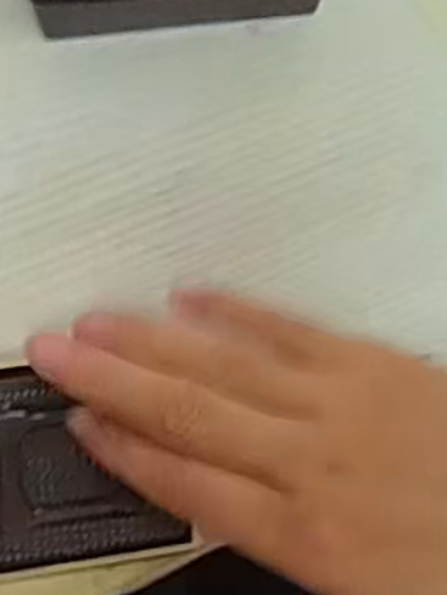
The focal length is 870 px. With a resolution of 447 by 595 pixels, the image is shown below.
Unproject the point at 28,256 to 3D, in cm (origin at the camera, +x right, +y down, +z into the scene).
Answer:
(-6.7, -1.4, 29.7)

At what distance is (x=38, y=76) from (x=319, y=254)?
0.406 feet

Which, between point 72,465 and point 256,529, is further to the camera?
point 72,465

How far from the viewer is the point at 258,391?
9.23 inches

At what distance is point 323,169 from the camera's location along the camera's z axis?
0.31m

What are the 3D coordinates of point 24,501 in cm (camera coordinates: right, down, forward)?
(-5.5, 5.6, 25.0)

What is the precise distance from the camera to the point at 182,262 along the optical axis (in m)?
0.30

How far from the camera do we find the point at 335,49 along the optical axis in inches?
12.82

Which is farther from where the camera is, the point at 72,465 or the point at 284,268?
the point at 284,268

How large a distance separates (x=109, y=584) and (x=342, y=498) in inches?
3.17

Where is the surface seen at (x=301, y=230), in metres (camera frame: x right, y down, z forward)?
(0.027, -0.024, 0.304)

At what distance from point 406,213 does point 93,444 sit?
13.6cm

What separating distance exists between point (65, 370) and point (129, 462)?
0.03 metres

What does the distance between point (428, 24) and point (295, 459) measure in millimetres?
189

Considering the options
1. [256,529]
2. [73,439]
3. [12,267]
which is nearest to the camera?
[256,529]

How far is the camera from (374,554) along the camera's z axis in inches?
8.90

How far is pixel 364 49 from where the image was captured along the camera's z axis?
326 mm

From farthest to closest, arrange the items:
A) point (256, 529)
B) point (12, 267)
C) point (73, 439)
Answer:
point (12, 267) > point (73, 439) > point (256, 529)

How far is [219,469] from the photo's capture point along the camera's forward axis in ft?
0.75

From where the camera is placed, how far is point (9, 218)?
30.1cm

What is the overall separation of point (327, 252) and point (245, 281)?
0.03 metres

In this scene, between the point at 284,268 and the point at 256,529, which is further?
the point at 284,268

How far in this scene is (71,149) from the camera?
309mm
